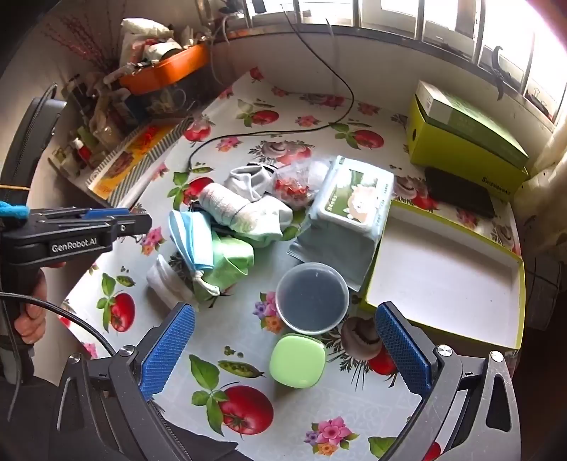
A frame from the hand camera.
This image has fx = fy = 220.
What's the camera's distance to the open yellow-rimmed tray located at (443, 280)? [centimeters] about 23.8 centimeters
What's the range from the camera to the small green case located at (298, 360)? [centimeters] about 17.2 centimeters
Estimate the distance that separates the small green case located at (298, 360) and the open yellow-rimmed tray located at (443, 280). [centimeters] about 22.4 centimeters
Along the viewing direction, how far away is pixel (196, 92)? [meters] about 0.524 meters
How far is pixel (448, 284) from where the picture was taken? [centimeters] about 23.4 centimeters
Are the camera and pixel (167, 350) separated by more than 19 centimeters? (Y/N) N
